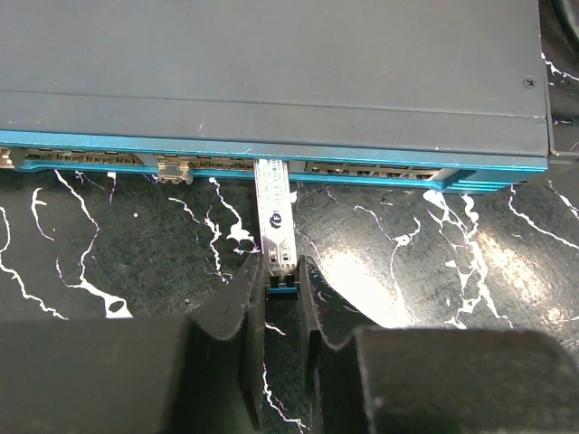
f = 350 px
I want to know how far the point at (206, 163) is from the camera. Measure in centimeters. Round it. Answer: 15 centimeters
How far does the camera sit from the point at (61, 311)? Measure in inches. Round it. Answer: 6 inches
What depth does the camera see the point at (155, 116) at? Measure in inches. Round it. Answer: 5 inches
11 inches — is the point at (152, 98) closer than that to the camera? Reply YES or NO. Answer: YES
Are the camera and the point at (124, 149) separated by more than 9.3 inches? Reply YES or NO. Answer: NO
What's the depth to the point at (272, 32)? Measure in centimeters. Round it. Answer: 14 centimeters
